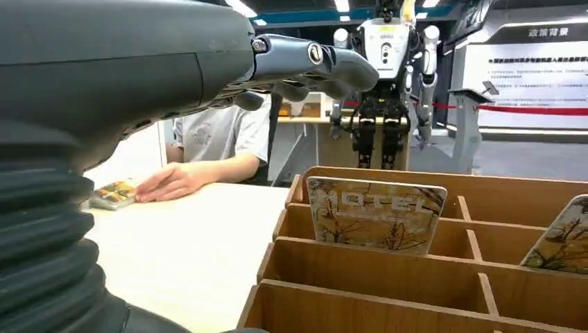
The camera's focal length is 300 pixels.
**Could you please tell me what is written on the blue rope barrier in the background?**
The rope barrier in the background is actually red, and I can't see any writing on it.

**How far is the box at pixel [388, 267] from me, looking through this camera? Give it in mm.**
134

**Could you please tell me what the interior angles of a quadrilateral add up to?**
The interior angles of a quadrilateral add up to 360 degrees.

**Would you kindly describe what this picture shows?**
A dark robotic hand reaches over a table beside a divided wooden tray holding cards, with a seated person and a humanoid robot in the background.

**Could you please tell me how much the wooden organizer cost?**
Sorry, the photo can't tell me.

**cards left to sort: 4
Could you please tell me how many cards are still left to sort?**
4 cards

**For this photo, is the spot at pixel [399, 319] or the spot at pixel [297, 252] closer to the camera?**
spot at pixel [399, 319]

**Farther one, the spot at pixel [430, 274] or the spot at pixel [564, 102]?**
spot at pixel [564, 102]

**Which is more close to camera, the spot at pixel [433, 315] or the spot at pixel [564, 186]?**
spot at pixel [433, 315]

